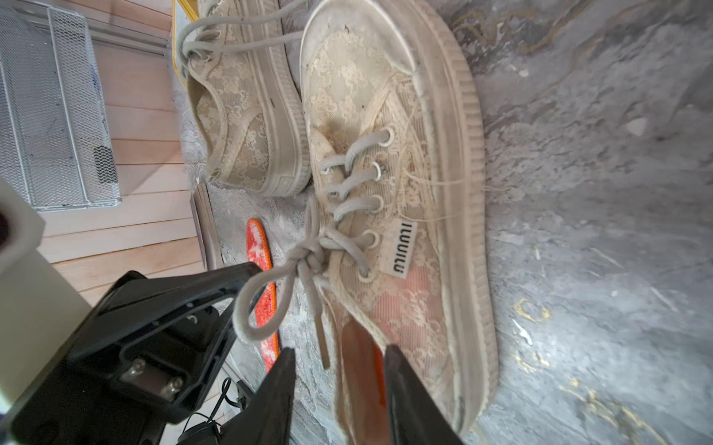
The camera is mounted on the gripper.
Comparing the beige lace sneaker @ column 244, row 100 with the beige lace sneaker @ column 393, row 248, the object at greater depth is the beige lace sneaker @ column 244, row 100.
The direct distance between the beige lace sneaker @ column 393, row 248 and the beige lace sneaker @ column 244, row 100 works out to 17.2 centimetres.
